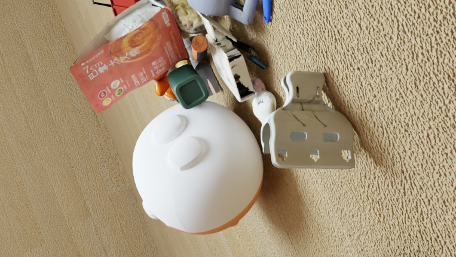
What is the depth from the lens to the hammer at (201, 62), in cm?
108.0
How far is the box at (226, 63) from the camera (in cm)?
99.1
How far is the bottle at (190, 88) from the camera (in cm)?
111.6
